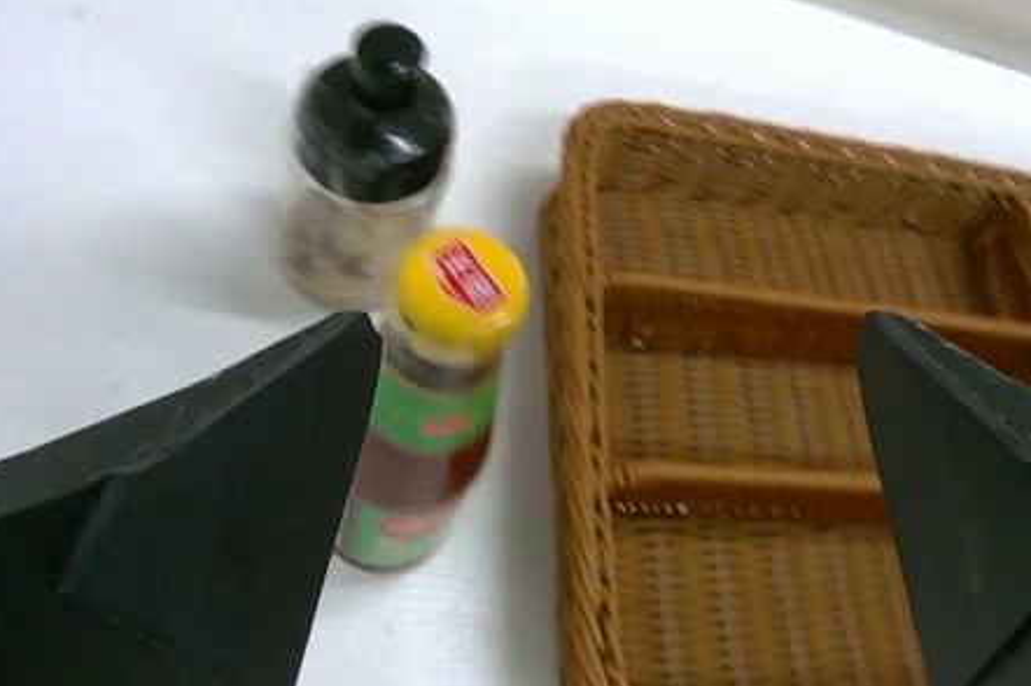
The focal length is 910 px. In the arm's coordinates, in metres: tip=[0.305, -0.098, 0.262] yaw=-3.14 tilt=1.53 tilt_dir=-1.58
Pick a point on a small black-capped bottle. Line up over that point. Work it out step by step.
Small black-capped bottle: pixel (372, 124)
Where the gripper would land: (399, 655)
Error right in the image ≈ -0.050 m
Error up in the image ≈ 0.149 m
Image right, in the arm's axes = (cos(yaw), sin(yaw)) = (cos(-3.14), sin(-3.14)) = (-1.000, -0.002)
Image up, in the arm's axes = (-sin(yaw), cos(yaw)) = (0.002, -1.000)
Move = error right * image right + error up * image up = -0.050 * (-1.000, -0.002) + 0.149 * (0.002, -1.000) = (0.050, -0.149) m
Goal = tip + move = (0.305, -0.098) + (0.050, -0.149) = (0.355, -0.247) m
Length of the move = sqrt(0.050^2 + (-0.149)^2) = 0.157 m
Lined up before moving (within 0.02 m)? 0.157 >= 0.02, so no
